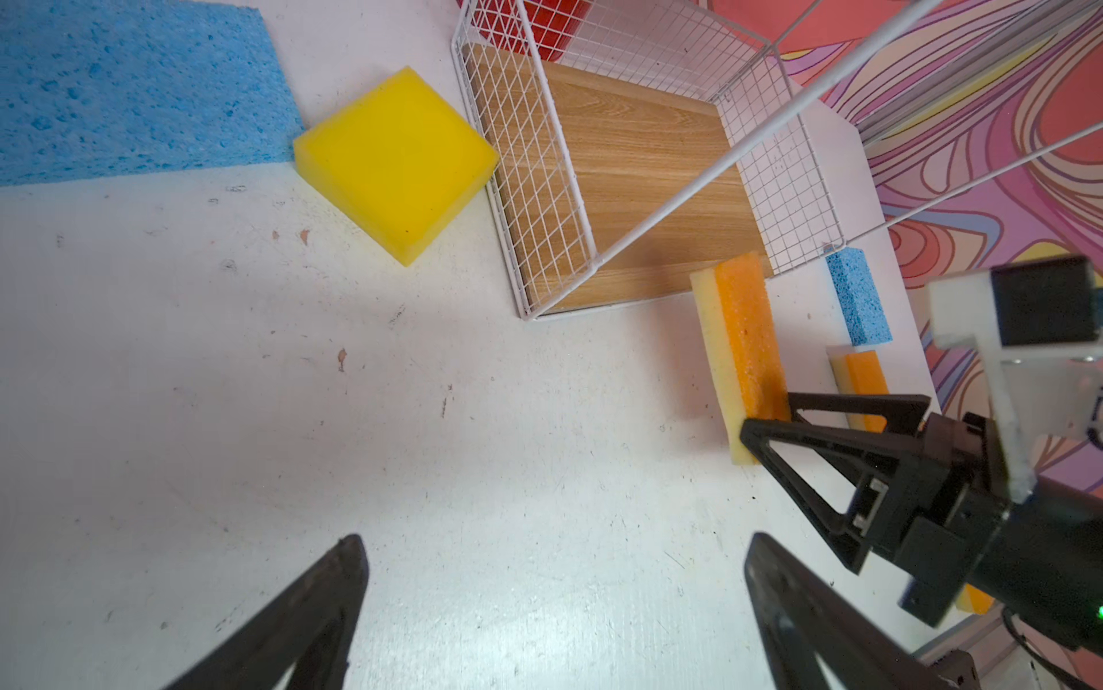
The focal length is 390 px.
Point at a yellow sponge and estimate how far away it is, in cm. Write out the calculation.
Position in the image: (396, 159)
Endpoints: (343, 212), (446, 102)
Size in the image = sqrt((446 - 343)^2 + (212 - 102)^2) = 151 px
True size: about 8.7 cm
Depth = focal length * true size / size in the image = 390 * 8.7 / 151 = 22.5 cm
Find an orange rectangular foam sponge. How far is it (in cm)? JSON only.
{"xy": [729, 286], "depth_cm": 22.3}
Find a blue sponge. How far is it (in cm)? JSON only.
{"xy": [139, 84], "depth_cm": 17.2}
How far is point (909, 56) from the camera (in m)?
0.617
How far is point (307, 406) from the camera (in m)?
0.184
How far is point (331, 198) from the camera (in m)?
0.208
